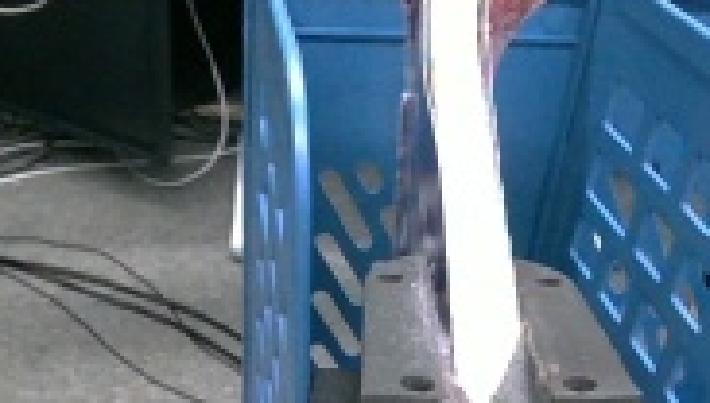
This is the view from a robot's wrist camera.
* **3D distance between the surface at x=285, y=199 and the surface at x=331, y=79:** 6.9 centimetres
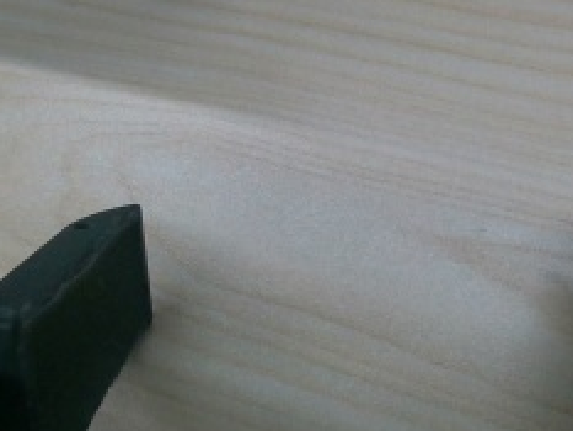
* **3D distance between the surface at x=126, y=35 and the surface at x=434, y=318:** 10.2 centimetres
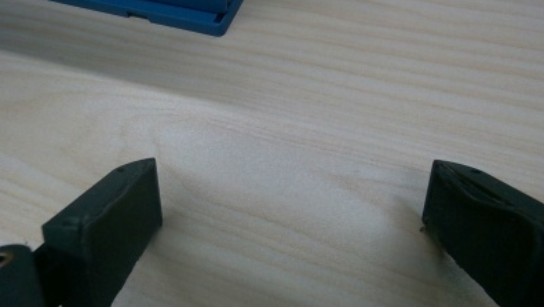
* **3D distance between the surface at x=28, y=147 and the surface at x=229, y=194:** 8.1 centimetres
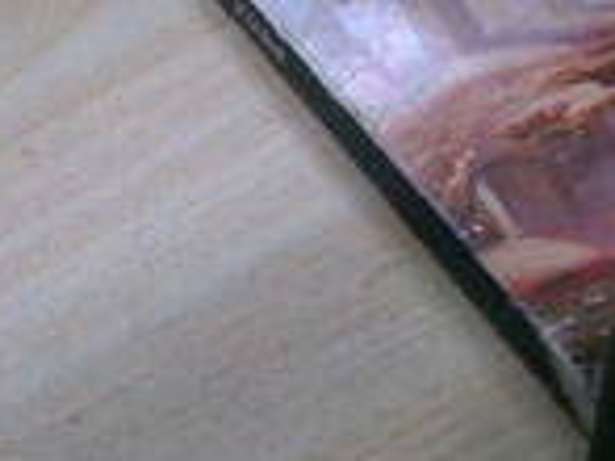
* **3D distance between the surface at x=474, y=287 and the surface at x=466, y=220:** 0.9 centimetres
